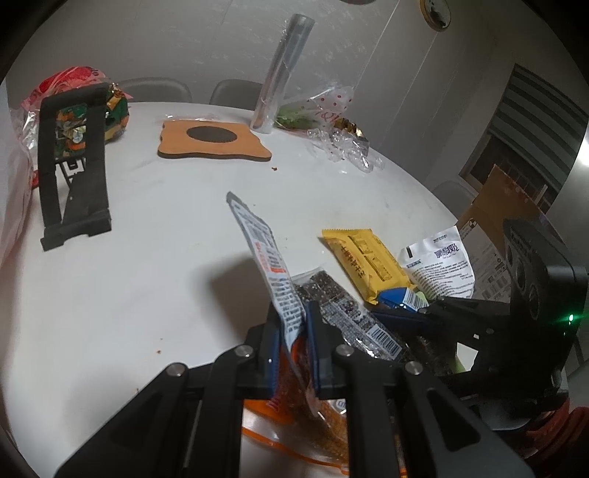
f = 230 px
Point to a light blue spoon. I don't see any light blue spoon in this image.
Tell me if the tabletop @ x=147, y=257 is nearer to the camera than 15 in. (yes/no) yes
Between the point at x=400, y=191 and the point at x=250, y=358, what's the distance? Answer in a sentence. I get 21.9 in.
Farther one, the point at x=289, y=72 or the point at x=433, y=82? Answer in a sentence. That's the point at x=433, y=82.
